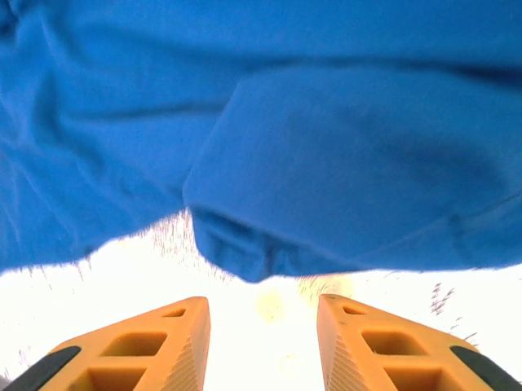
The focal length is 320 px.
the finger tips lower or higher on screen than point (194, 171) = Lower.
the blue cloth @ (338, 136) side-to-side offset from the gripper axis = Right 3.8 cm.
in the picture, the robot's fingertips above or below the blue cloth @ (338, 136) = Below.
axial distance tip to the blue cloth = 9.0 cm.
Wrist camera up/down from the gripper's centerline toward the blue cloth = Up.
